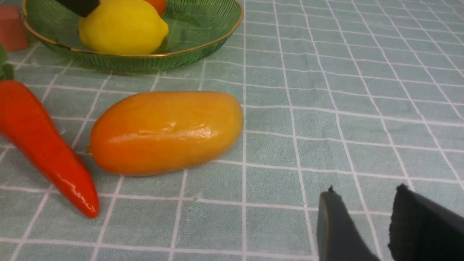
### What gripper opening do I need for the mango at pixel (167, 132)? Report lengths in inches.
2.5 in, roughly.

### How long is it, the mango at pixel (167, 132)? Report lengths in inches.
Roughly 4.3 in.

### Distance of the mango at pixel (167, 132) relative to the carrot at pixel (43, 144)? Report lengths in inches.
Roughly 3.6 in in a straight line.

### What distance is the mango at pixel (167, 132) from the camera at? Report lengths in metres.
Roughly 0.234 m.

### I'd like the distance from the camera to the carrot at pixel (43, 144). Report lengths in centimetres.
Close to 23.9 cm.

